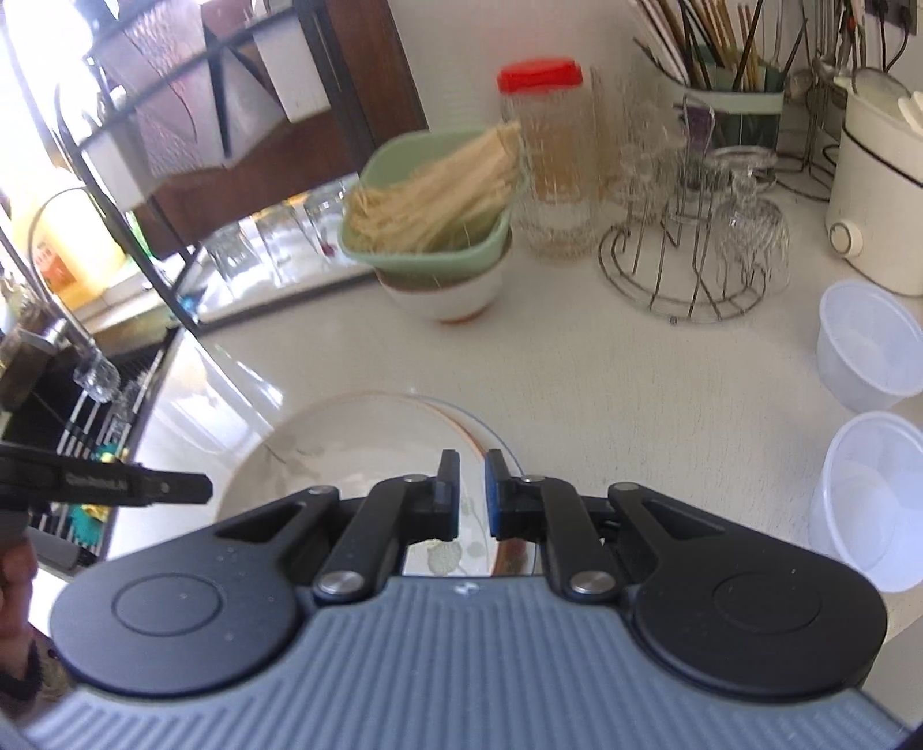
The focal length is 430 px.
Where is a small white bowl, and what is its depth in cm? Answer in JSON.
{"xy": [424, 297], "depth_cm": 31.4}
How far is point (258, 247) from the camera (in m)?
0.473
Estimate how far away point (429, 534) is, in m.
0.091
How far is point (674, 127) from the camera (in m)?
0.300
